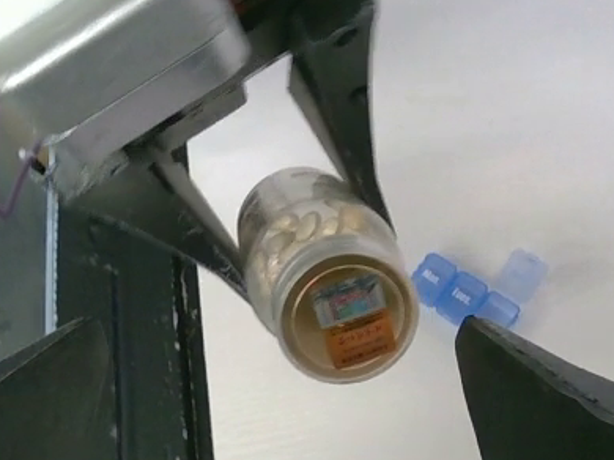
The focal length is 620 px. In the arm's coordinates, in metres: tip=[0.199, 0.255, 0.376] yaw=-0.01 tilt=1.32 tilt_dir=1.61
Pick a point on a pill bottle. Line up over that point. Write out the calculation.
Pill bottle: at (329, 287)
Going straight down, the gripper lands at: (294, 347)
Offset right in the image ≈ 0.011 m
Offset up in the image ≈ 0.013 m
Image right, in the arm's axes = (cos(yaw), sin(yaw)) = (cos(-0.01), sin(-0.01)) = (1.000, -0.010)
Image up, in the arm's axes = (-sin(yaw), cos(yaw)) = (0.010, 1.000)
Move = offset right × image right + offset up × image up = 0.011 × (1.000, -0.010) + 0.013 × (0.010, 1.000) = (0.011, 0.013) m
Target = tip + move = (0.199, 0.255) + (0.011, 0.013) = (0.210, 0.268) m
Distance to move = √(0.011² + 0.013²) = 0.017 m
Lined up before the move (within 0.02 m)? 0.017 < 0.02, so yes
